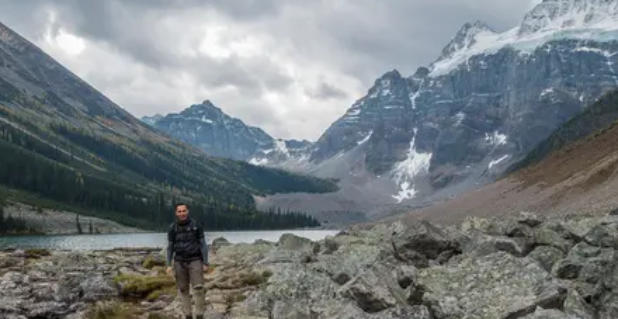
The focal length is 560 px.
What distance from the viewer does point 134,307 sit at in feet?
67.9

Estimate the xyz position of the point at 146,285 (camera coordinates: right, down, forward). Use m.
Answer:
(-7.77, 6.06, 26.28)

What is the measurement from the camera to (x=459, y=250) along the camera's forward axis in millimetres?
26148

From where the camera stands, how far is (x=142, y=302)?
23200 mm

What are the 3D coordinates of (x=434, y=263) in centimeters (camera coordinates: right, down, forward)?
(574, 477, 2553)

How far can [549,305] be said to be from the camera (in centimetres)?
1205

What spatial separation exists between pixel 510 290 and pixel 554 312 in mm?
2109

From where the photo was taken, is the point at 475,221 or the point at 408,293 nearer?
the point at 408,293

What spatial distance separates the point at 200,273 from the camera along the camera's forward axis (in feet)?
50.7

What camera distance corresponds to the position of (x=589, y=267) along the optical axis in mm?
17012

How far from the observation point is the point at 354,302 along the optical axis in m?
15.1

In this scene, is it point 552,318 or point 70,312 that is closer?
point 552,318

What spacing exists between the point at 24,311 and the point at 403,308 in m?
15.2

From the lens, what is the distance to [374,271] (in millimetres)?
16614

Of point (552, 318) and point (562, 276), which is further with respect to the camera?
point (562, 276)

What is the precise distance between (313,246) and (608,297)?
29.1 m

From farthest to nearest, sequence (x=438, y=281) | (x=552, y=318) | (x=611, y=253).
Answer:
(x=611, y=253)
(x=438, y=281)
(x=552, y=318)

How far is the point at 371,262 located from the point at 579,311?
946 cm

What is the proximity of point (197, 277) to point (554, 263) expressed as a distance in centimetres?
1316

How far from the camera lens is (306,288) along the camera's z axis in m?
18.0

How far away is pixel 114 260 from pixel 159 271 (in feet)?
57.4

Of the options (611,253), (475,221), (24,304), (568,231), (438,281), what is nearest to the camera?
(438,281)

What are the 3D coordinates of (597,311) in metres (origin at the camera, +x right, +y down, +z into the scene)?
(6.90, 3.64, 13.42)
